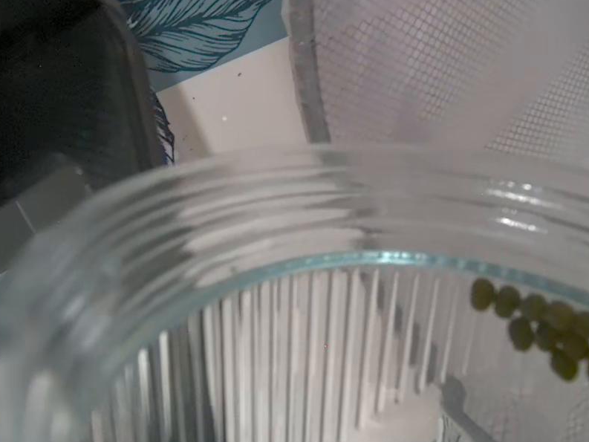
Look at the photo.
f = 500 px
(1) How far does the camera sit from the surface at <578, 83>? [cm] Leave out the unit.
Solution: 25.8
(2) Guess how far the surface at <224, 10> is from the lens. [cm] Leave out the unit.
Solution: 50.4
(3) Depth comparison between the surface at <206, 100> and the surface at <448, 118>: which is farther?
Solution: surface at <206, 100>
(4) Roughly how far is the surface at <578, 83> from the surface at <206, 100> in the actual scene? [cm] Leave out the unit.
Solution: 33.9
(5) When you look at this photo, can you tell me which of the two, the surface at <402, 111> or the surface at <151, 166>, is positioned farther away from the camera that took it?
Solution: surface at <402, 111>
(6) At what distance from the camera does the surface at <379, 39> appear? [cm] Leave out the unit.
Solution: 20.4
